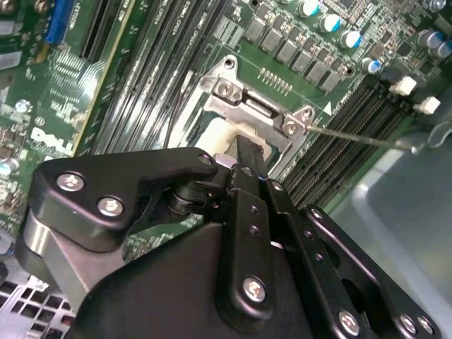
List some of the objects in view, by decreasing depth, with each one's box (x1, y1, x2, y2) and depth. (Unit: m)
1. perforated metal panel: [0, 233, 75, 339], 0.239 m
2. white plastic connector: [196, 117, 272, 159], 0.172 m
3. green motherboard: [0, 0, 452, 234], 0.161 m
4. white plastic connector: [414, 97, 441, 115], 0.155 m
5. blue silver capacitor: [362, 58, 381, 75], 0.154 m
6. white plastic connector: [390, 76, 417, 96], 0.150 m
7. blue silver capacitor: [417, 30, 444, 49], 0.149 m
8. blue silver capacitor: [340, 30, 362, 49], 0.148 m
9. blue silver capacitor: [319, 13, 341, 32], 0.144 m
10. black memory slot: [80, 0, 121, 63], 0.141 m

